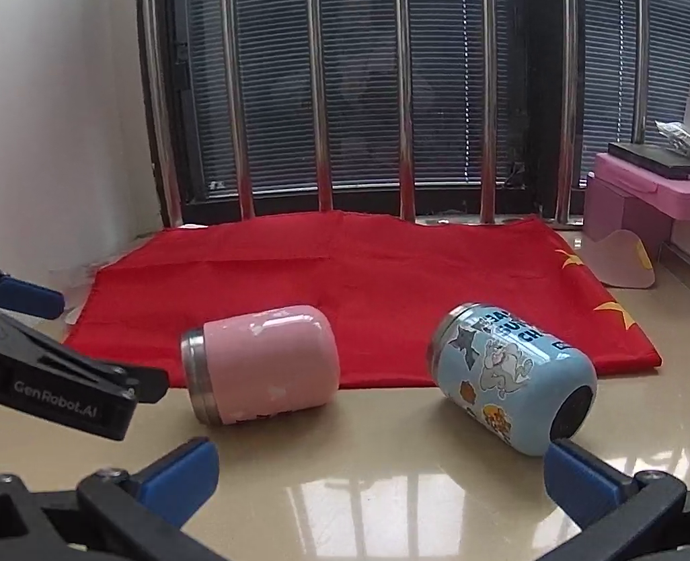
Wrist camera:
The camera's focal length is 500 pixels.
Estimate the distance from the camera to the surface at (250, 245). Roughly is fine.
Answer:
64 cm.
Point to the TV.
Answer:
Not visible.
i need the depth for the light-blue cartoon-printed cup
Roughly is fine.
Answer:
30 cm.
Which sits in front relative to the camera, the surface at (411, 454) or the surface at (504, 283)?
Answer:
The surface at (411, 454).
